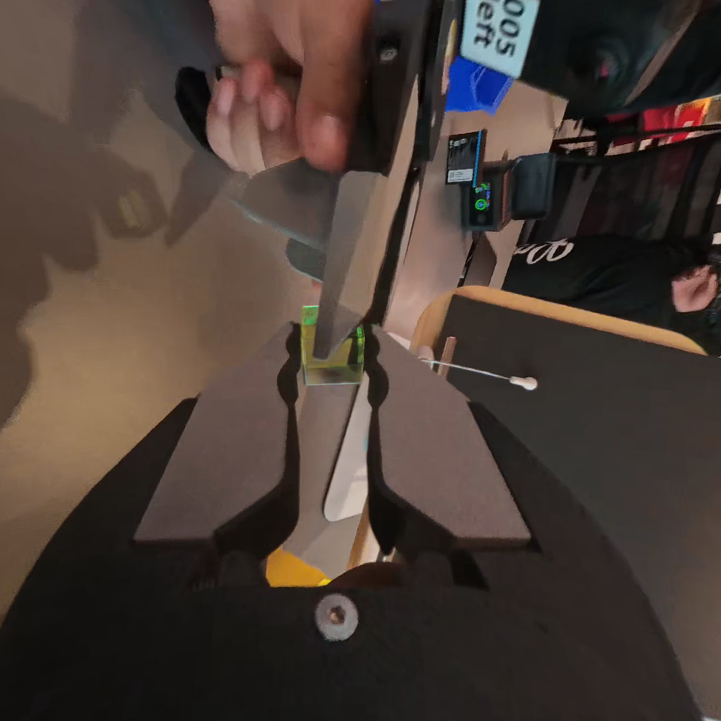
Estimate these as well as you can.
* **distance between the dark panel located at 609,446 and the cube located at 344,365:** 279 mm.
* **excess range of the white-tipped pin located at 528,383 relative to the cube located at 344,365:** 167 mm.
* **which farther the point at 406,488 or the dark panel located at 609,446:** The dark panel located at 609,446.
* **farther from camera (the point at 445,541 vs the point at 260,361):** The point at 260,361.
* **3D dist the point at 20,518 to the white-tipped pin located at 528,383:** 344 mm.
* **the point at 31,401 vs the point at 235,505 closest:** The point at 235,505.
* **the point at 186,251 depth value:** 220 mm.
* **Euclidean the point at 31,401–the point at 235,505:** 181 mm.
